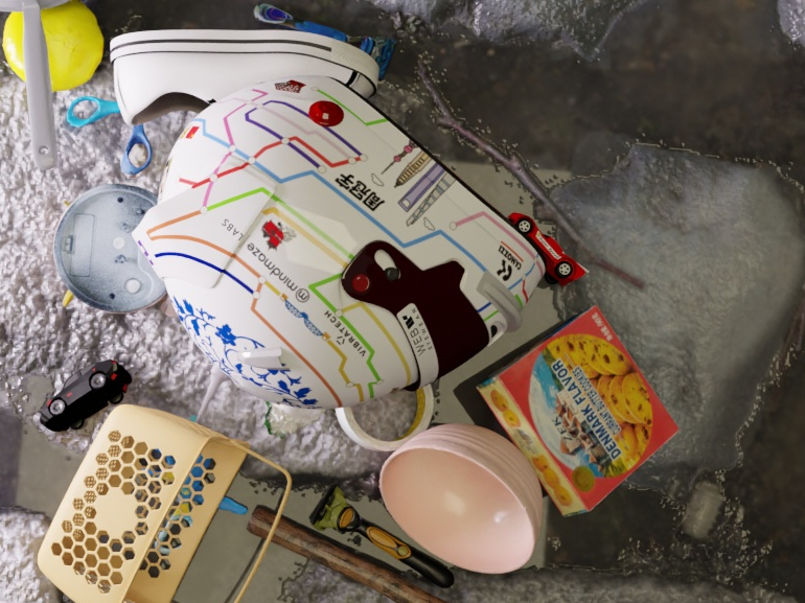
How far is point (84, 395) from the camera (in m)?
0.88
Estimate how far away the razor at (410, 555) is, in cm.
89.5
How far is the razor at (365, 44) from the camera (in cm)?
92.1
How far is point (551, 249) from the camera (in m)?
0.89
